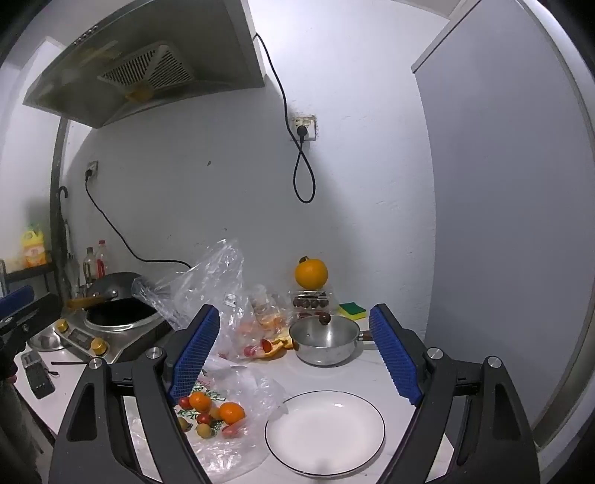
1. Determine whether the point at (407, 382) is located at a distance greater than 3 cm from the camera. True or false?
true
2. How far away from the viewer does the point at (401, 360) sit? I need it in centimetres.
roughly 7.8 cm
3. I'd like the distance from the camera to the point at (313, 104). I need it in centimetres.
roughly 70.9 cm
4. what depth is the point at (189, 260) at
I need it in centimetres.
roughly 77.8 cm
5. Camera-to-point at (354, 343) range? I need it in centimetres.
roughly 46.7 cm
